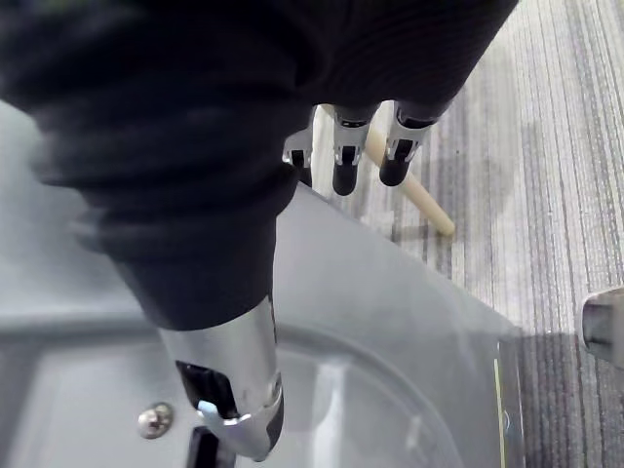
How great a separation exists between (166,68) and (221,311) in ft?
0.14

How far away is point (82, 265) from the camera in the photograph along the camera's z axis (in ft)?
0.33

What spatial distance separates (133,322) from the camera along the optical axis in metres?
0.10

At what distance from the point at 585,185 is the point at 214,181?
20.42 inches

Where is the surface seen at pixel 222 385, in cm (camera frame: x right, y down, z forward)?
(-1.8, 3.0, 6.4)

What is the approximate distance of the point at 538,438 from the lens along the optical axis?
13.49 inches

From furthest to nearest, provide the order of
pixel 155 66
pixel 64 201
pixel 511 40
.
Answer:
1. pixel 511 40
2. pixel 64 201
3. pixel 155 66

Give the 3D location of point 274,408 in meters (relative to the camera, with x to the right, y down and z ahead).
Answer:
(-0.008, 0.042, 0.075)

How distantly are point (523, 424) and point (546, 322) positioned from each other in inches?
5.04

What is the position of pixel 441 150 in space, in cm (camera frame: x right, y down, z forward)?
(25.1, -17.4, 54.0)

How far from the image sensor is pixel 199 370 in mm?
63

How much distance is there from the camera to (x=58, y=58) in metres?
0.04

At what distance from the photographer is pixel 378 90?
0.07 m

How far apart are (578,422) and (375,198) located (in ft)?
1.44

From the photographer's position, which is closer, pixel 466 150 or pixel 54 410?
pixel 54 410

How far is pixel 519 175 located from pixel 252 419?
52.2 centimetres

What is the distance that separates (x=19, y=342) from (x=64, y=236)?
0.04 metres

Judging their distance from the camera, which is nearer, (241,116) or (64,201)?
(241,116)

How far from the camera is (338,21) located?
50 mm

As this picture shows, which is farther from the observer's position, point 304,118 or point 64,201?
point 64,201

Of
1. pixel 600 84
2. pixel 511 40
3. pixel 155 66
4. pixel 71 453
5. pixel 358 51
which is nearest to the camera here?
pixel 155 66

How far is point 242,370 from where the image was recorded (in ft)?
0.21

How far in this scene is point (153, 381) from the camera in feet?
0.31
